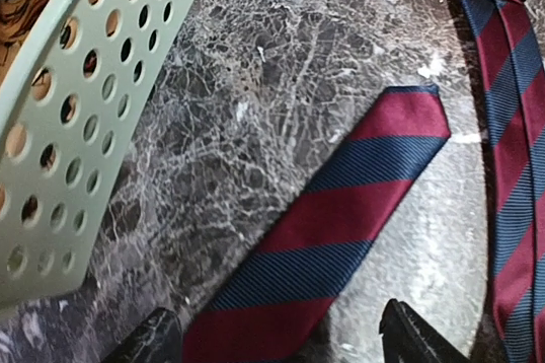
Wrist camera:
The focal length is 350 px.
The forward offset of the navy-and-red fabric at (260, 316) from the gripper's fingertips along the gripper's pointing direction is 1.6 cm.
